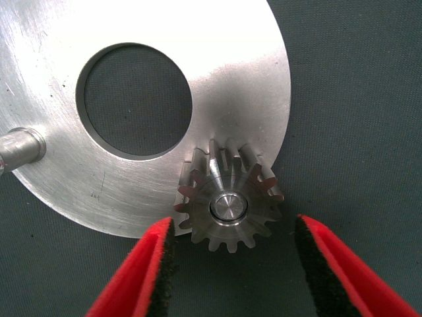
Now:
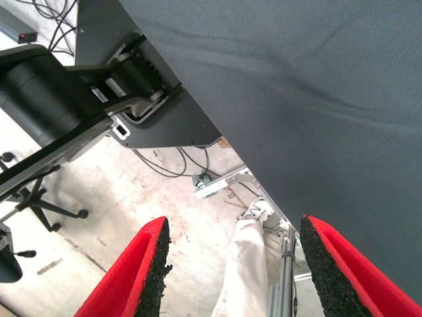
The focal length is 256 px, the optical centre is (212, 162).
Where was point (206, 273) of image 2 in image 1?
out of view
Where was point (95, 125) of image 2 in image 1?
out of view
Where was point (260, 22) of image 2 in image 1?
out of view
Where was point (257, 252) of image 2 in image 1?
out of view
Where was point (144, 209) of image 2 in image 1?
out of view
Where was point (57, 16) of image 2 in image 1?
out of view
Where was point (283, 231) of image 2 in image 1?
out of view
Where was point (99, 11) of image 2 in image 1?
out of view
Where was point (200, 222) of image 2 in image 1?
out of view
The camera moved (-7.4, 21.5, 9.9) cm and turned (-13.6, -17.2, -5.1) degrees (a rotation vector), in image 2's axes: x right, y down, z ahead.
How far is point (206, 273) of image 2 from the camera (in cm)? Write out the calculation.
In image 1: out of view, so can't triangulate
Depth by eye ~ 198.8 cm
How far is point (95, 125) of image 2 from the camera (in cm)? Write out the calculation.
In image 1: out of view, so can't triangulate
Depth by eye ~ 43.3 cm
